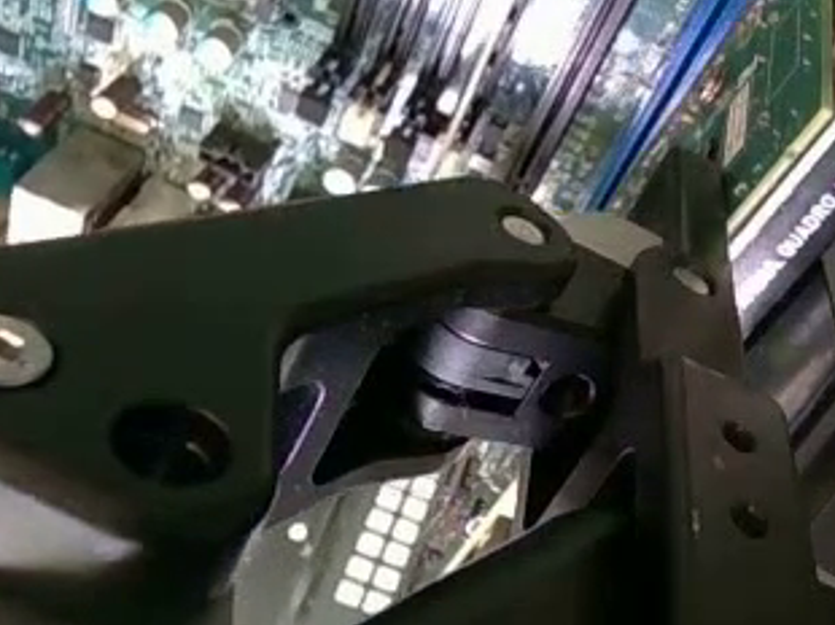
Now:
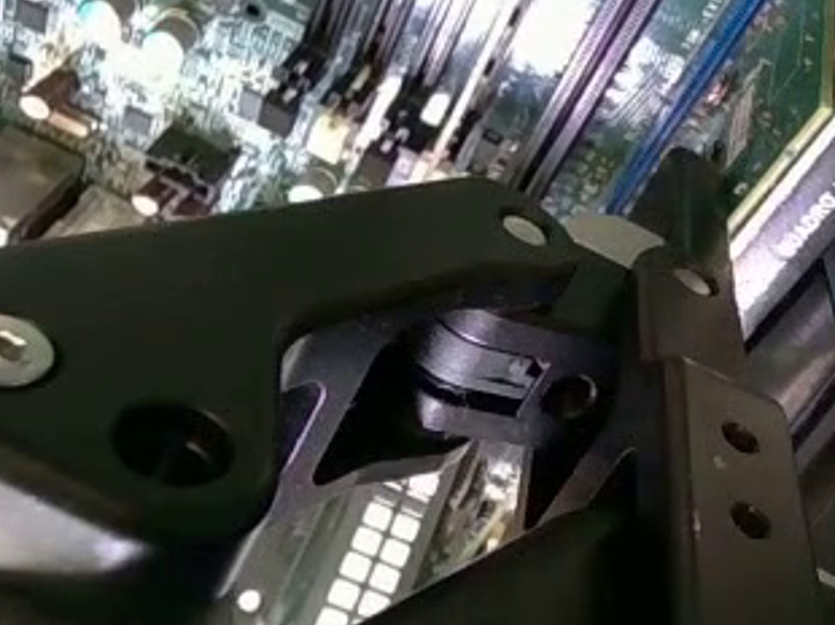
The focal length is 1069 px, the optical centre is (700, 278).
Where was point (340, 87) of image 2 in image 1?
[366, 82]
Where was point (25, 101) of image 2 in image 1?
[95, 103]
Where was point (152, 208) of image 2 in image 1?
[204, 194]
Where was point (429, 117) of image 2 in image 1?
[443, 106]
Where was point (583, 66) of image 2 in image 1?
[573, 56]
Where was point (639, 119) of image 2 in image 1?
[625, 103]
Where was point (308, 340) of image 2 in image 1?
on the gripper
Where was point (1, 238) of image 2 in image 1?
[73, 225]
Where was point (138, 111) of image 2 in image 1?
[191, 110]
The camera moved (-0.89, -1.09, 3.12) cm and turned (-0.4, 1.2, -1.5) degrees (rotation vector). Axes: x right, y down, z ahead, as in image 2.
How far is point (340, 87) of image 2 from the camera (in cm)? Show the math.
In image 1: (366, 82)
Lens distortion: small
With the camera's turn undone = (366, 82) rotated by (0.4, -1.2, 1.5) degrees = (346, 64)
Disparity in y = 64 − 87 = -23 px
Pixels from centre = 64 − 278 = -214 px
Depth = (focal length × move down − pixels from centre × move ahead) ÷ disparity = (1069 × (-1.09) − (-214) × 3.12) ÷ (-23) = (-1165.21 − (-667.68)) ÷ (-23) = -497.53 ÷ (-23) = 21.6 cm
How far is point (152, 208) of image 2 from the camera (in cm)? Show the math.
In image 1: (204, 194)
Lens distortion: small
With the camera's turn undone = (204, 194) rotated by (0.4, -1.2, 1.5) degrees = (179, 172)
Disparity in y = 172 − 208 = -36 px
Pixels from centre = 172 − 278 = -106 px
Depth = (focal length × move down − pixels from centre × move ahead) ÷ disparity = (1069 × (-1.09) − (-106) × 3.12) ÷ (-36) = (-1165.21 − (-330.72)) ÷ (-36) = -834.49 ÷ (-36) = 23.2 cm
